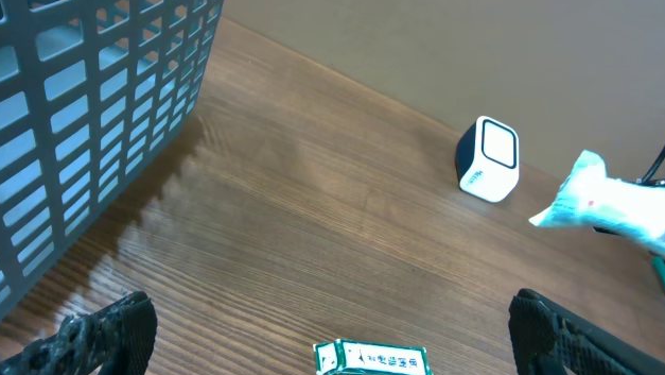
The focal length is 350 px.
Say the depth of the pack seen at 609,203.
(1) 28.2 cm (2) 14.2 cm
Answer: 1
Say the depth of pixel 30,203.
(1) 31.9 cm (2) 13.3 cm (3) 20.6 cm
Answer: 3
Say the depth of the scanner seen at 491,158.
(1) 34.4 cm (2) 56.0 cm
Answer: 2
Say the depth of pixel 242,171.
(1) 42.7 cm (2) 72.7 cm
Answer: 1
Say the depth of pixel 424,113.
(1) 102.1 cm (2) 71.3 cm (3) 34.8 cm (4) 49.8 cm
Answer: 2
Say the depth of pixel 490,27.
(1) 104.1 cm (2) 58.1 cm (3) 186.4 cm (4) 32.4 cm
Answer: 2
